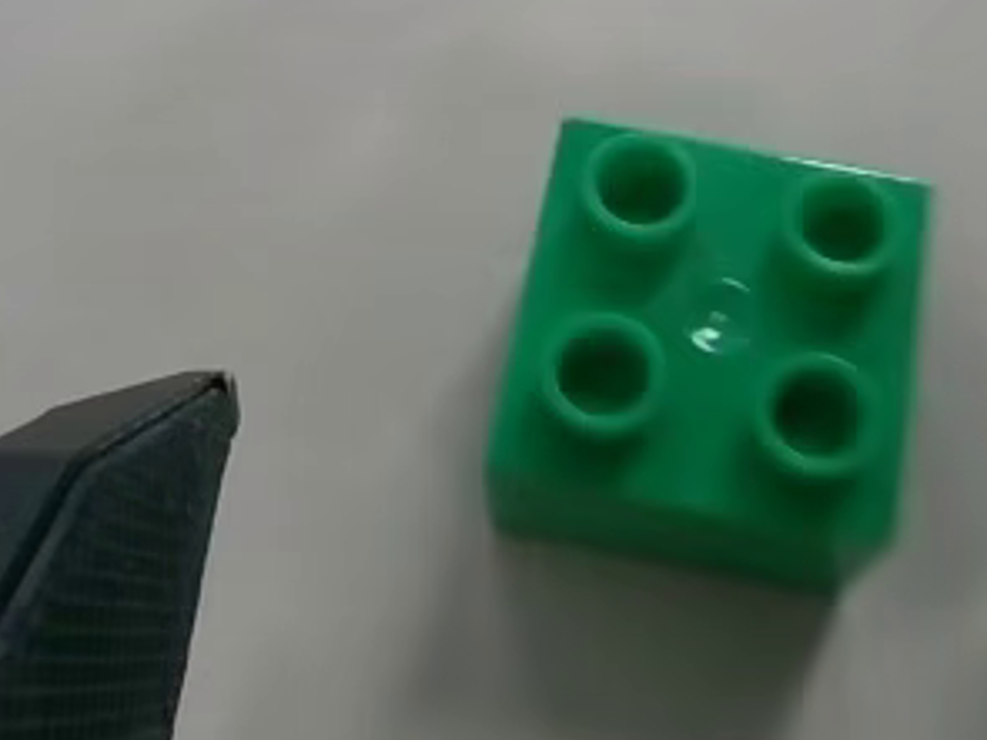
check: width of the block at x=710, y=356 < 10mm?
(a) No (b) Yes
a
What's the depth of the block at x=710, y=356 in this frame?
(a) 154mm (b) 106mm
b
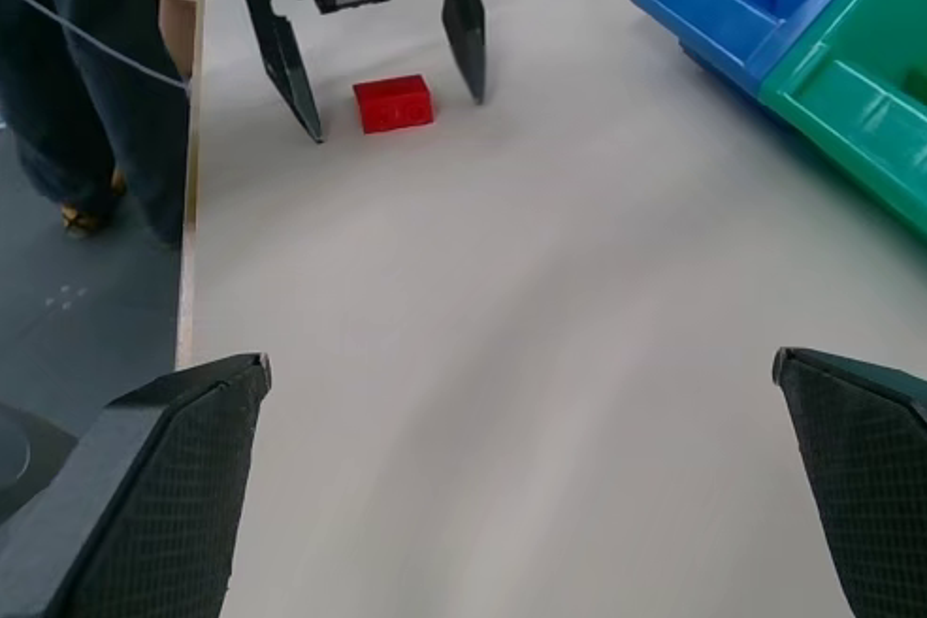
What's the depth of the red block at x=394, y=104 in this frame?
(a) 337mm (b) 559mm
a
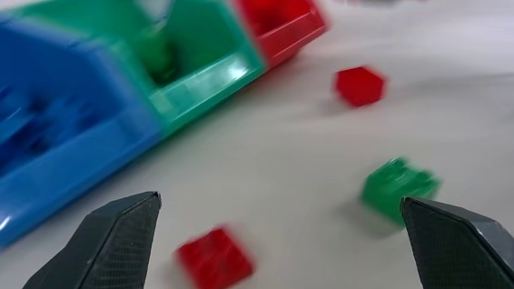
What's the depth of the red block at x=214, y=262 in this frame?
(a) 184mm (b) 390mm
a
